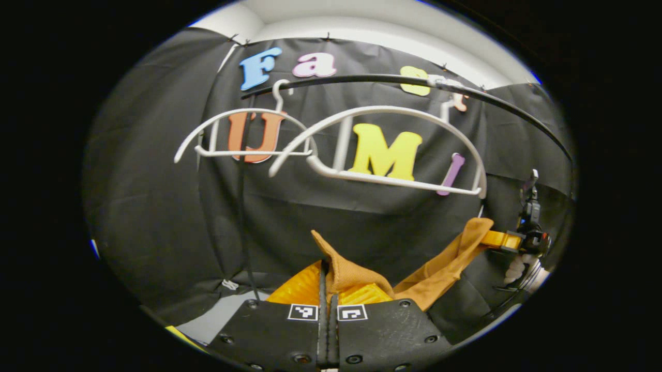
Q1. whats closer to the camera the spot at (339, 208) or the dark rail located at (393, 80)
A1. The dark rail located at (393, 80).

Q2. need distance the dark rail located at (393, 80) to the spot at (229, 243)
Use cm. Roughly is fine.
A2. 103 centimetres.

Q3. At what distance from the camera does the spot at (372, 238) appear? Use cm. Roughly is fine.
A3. 80 centimetres.

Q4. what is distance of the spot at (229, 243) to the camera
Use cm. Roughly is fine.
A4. 76 centimetres.

